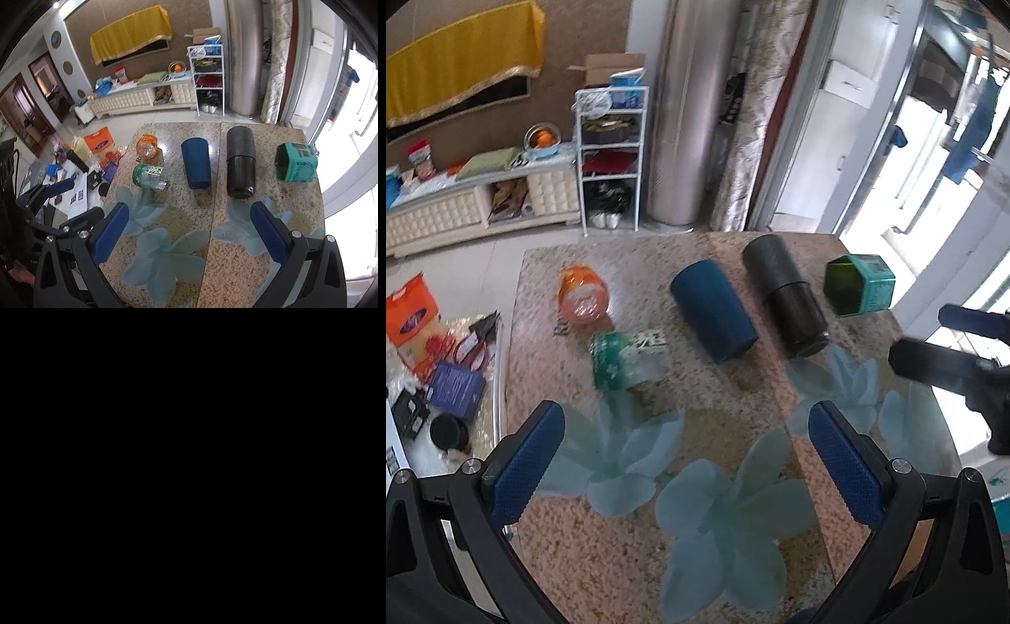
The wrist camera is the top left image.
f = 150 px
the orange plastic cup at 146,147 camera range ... 429 millimeters
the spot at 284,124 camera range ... 1444 millimeters
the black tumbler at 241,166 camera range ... 317 millimeters
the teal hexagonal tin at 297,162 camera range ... 262 millimeters
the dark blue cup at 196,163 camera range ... 348 millimeters
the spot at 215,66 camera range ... 1229 millimeters
